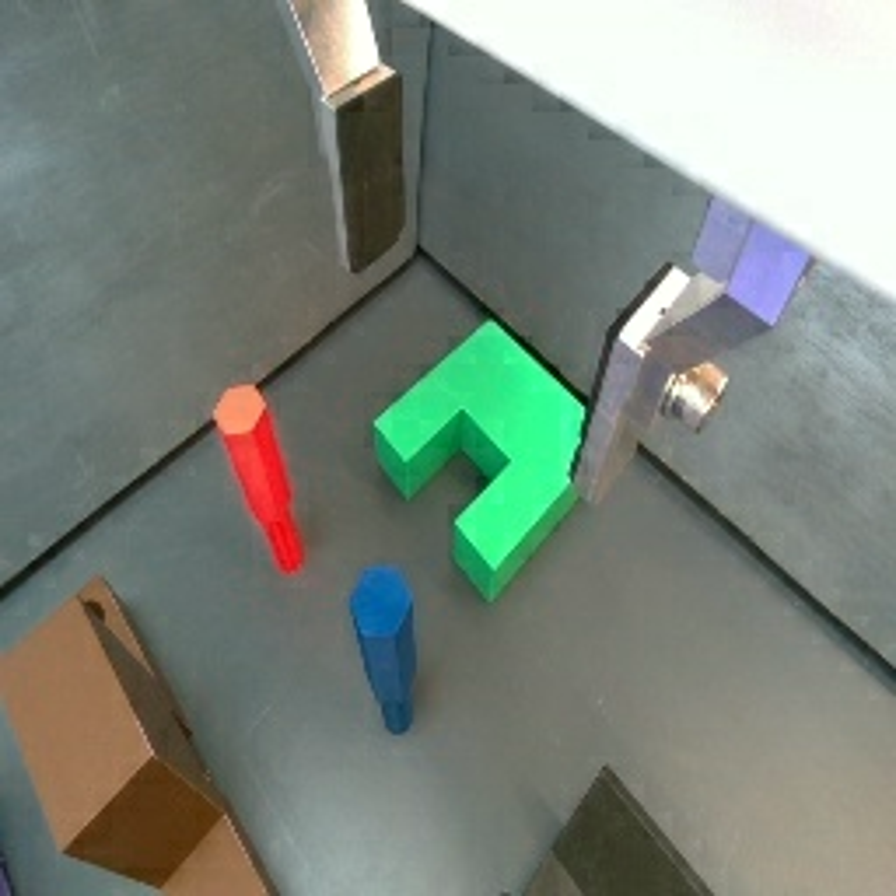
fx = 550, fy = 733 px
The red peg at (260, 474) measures 2 centimeters across.
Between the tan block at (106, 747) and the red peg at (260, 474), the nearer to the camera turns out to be the tan block.
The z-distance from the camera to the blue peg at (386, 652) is 20 centimeters.
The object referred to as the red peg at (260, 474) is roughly 10 centimeters long.
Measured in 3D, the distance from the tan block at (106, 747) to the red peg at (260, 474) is 10 centimeters.
